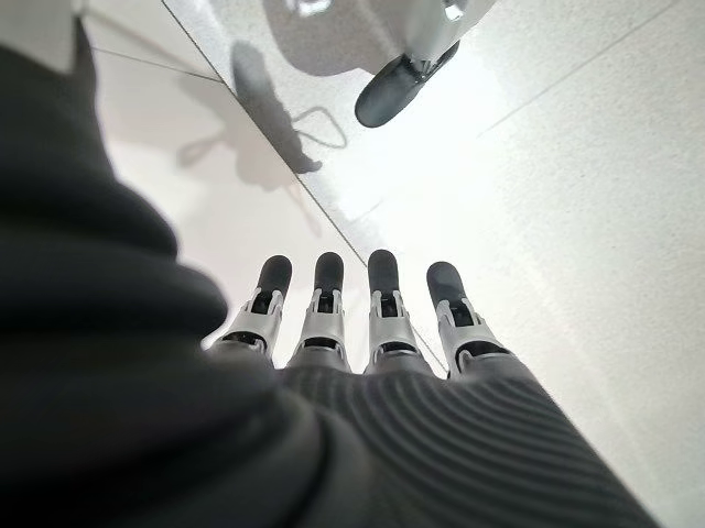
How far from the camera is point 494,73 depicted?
49.1 cm

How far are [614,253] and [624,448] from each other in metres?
0.50

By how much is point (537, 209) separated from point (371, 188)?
11.18 inches

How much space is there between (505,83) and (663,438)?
0.85 metres

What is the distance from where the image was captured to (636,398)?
0.68 m

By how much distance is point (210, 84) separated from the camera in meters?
0.41

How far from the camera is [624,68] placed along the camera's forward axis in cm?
47.3

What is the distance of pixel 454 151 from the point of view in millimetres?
540

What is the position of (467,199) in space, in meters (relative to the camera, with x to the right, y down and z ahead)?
(0.249, -0.117, 0.567)

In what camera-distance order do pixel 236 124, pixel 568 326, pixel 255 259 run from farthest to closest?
pixel 568 326, pixel 236 124, pixel 255 259

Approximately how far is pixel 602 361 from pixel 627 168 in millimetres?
382

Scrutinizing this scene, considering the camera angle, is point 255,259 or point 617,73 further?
point 617,73

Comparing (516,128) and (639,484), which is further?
(639,484)

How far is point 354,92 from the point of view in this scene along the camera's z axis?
52.2cm

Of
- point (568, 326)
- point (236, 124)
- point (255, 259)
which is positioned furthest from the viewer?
point (568, 326)

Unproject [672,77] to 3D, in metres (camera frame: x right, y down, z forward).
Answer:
(0.526, -0.286, 0.471)

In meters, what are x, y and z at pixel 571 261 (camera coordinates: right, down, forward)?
(0.445, -0.011, 0.588)

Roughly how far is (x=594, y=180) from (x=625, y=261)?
0.545 ft

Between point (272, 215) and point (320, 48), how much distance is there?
32.7 centimetres

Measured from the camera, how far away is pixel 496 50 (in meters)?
0.48

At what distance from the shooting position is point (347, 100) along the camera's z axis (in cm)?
52.8

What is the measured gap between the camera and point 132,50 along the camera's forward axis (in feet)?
0.93
